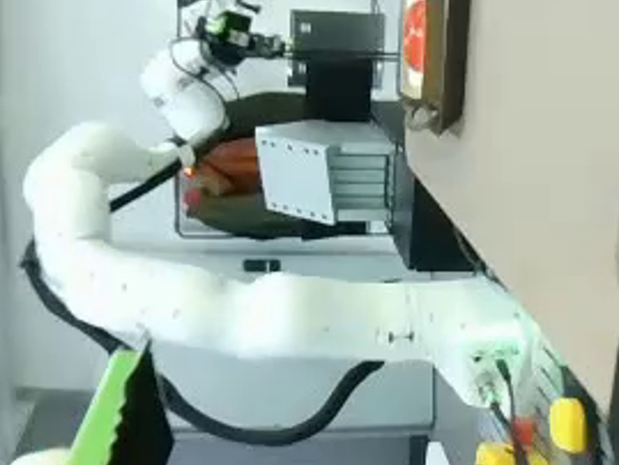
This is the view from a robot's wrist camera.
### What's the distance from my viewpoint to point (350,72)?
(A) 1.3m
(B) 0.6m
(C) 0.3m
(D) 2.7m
(D)

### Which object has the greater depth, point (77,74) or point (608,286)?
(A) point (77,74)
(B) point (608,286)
(A)

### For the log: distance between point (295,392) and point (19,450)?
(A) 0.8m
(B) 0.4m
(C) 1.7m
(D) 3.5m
(C)

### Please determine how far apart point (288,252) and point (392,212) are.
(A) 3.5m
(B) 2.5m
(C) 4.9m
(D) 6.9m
(B)

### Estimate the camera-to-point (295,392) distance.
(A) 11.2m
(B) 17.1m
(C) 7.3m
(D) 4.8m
(D)

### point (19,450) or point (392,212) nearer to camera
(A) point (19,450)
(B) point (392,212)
(B)

